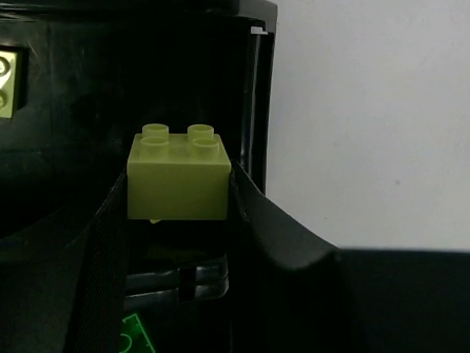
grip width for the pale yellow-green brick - 1.2 in.
